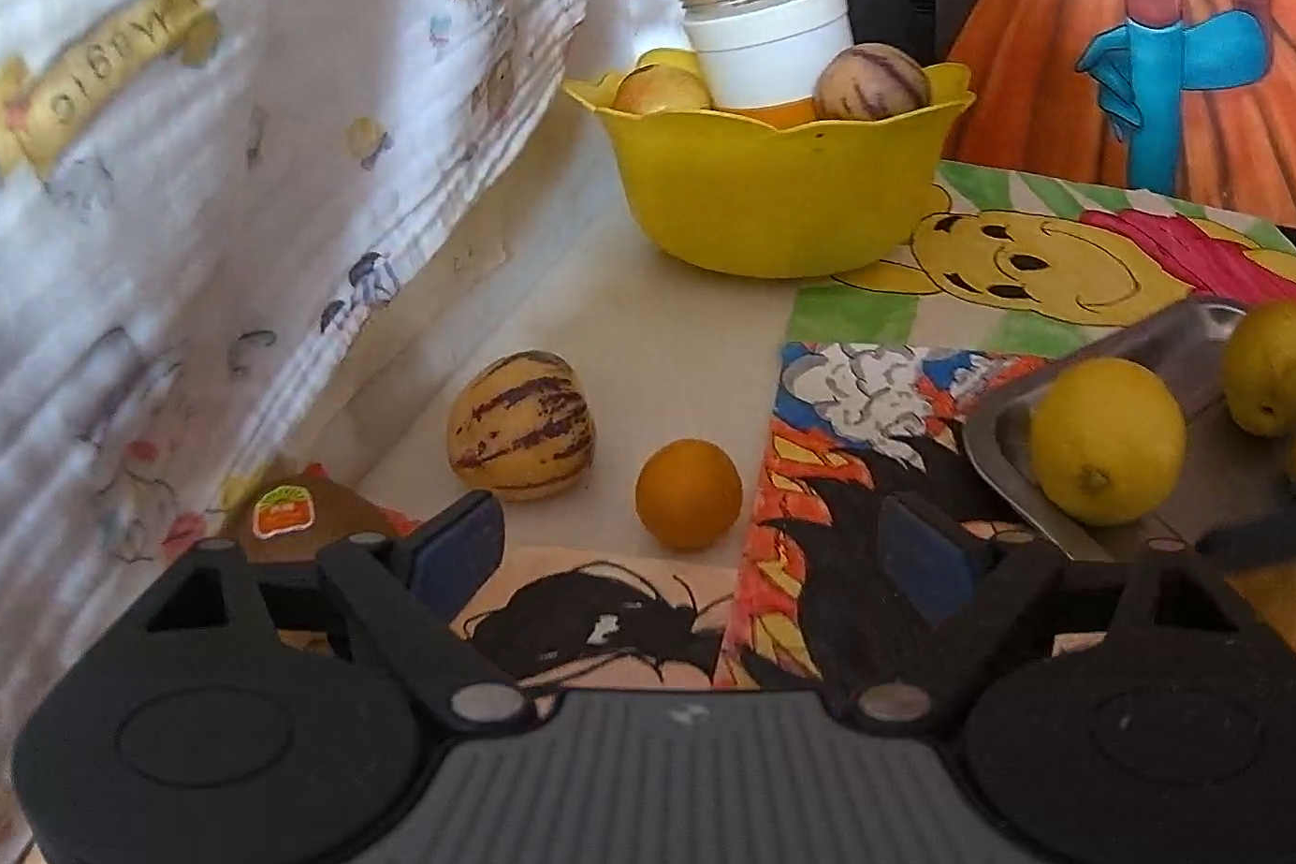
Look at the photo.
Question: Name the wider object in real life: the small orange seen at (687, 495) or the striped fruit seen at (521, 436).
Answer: the striped fruit

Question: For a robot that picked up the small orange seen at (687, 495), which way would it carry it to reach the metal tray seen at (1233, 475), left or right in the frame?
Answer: right

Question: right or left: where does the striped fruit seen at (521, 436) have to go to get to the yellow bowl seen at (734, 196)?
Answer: right

